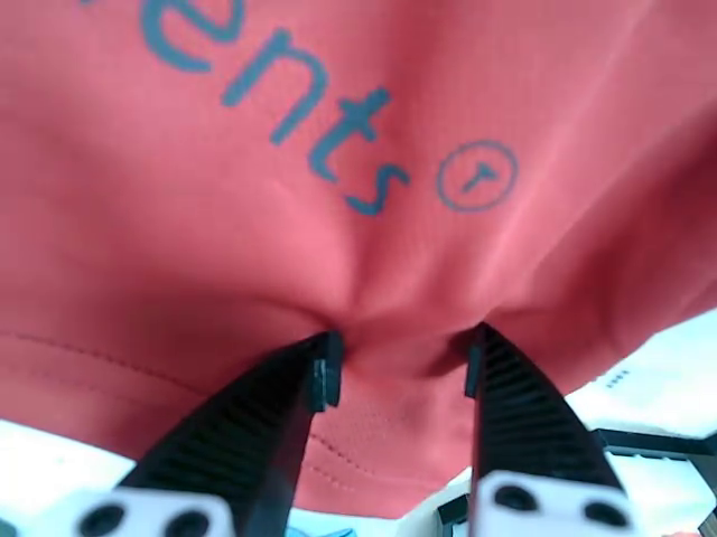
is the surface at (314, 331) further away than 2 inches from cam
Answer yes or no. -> yes
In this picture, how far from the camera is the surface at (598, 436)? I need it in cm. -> Looks like 17.2 centimeters.
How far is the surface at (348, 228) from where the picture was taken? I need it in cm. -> 10.6 centimeters from the camera.
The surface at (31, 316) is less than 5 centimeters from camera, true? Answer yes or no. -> no
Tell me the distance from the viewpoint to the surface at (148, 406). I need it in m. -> Depth: 0.122 meters.
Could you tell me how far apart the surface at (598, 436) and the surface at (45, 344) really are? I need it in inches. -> About 6.6 inches, straight-line.
